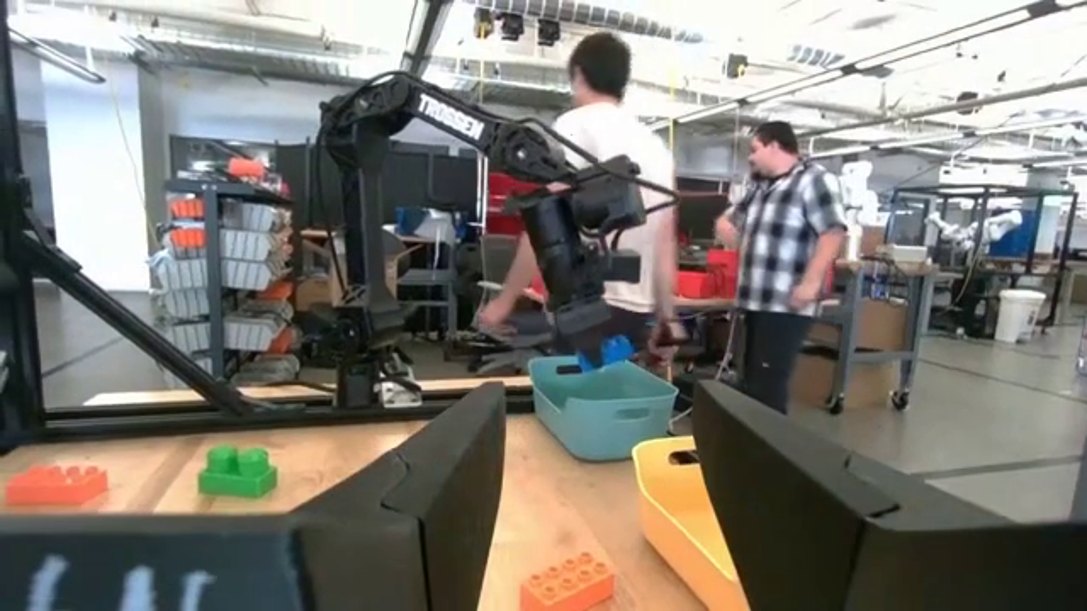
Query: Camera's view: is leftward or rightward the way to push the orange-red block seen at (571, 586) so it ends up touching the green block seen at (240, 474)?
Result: leftward
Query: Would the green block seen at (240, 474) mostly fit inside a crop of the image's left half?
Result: yes
